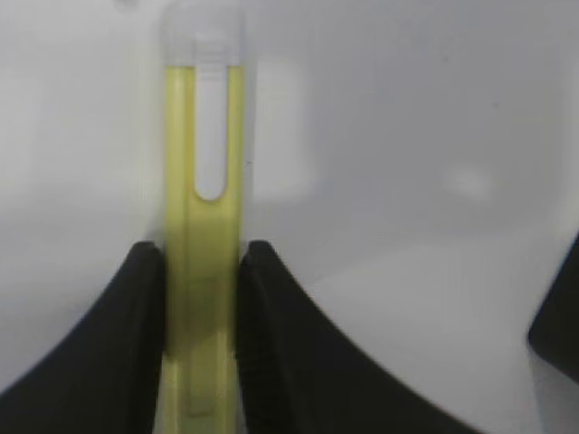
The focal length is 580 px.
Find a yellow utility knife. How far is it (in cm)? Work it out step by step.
Location: (205, 77)
Endpoints: (166, 223), (240, 222)
Size in the image = sqrt((240 - 166)**2 + (223 - 222)**2) = 74 px
Real size ~ 1.5 cm
Depth = focal length * real size / size in the image = 580 * 1.5 / 74 = 11.8 cm
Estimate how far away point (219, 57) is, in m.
0.112
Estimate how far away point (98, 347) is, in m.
0.080
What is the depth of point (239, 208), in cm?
11.8
